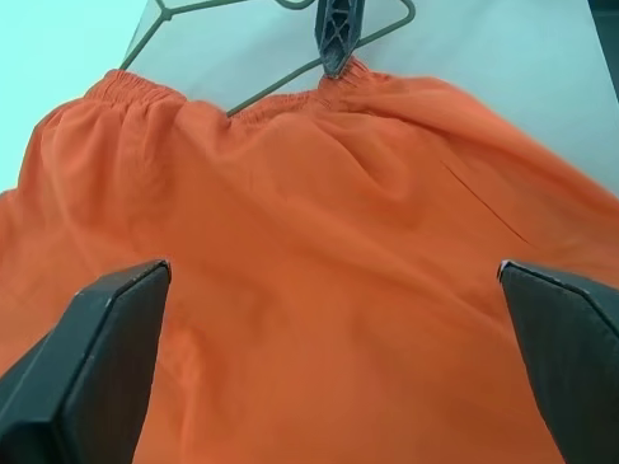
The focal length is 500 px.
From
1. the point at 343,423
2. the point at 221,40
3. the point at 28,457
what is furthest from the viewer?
the point at 221,40

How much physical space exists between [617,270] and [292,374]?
0.151m

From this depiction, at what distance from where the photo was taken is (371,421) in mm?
211

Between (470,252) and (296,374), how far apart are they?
3.89 inches

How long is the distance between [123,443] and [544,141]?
27.7cm

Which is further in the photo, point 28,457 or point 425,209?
point 425,209

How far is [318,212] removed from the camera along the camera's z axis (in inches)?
10.56

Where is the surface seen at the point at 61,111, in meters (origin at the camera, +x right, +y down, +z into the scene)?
(-0.166, -0.081, 0.330)

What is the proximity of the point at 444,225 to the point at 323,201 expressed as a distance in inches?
2.54

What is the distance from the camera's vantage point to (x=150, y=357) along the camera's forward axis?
91 millimetres

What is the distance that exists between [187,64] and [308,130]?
0.177m

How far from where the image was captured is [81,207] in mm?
293

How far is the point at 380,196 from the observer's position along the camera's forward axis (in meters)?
0.258

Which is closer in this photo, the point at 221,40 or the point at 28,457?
the point at 28,457

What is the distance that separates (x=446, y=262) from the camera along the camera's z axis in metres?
0.234

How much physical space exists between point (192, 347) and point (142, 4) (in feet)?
1.292

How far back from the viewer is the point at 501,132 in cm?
27.2

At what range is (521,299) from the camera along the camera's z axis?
100mm

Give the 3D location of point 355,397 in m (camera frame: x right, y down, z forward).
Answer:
(0.020, 0.073, 0.219)

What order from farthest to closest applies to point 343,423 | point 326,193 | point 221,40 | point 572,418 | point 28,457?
1. point 221,40
2. point 326,193
3. point 343,423
4. point 572,418
5. point 28,457

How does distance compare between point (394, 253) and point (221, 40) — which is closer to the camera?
point (394, 253)

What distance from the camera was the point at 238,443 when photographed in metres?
0.215

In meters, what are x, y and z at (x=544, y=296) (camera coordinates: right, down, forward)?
(0.042, 0.012, 0.091)
